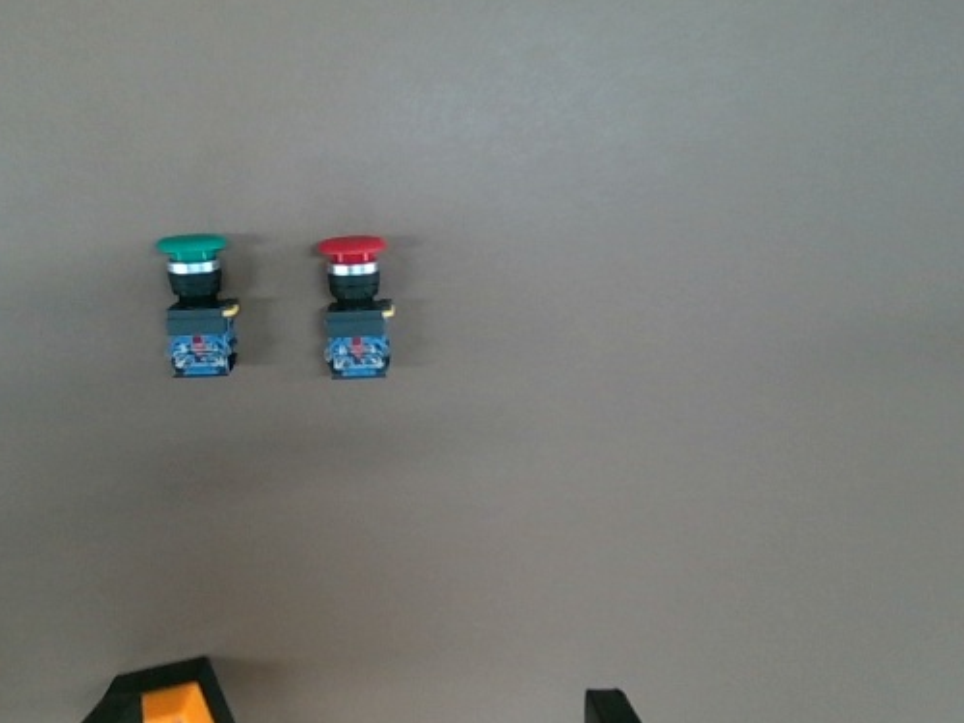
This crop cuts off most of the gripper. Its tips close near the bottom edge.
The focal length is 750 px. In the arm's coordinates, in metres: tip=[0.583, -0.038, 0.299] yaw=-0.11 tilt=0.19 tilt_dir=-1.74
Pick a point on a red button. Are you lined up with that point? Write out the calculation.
Red button: at (355, 315)
Where the gripper would land: (397, 376)
Gap right in the picture ≈ -0.023 m
Gap up in the picture ≈ 0.043 m
Picture right, in the arm's axes = (cos(yaw), sin(yaw)) = (cos(-0.11), sin(-0.11)) = (0.994, -0.110)
Picture up, in the arm's axes = (-sin(yaw), cos(yaw)) = (0.110, 0.994)
Move = gap right · picture right + gap up · picture up = -0.023 · (0.994, -0.110) + 0.043 · (0.110, 0.994) = (-0.018, 0.045) m
Target = tip + move = (0.583, -0.038) + (-0.018, 0.045) = (0.565, 0.007) m
Length of the move = √((-0.018)² + 0.045²) = 0.048 m
Lined up (within 0.02 m)? 0.048 ≥ 0.02, so no
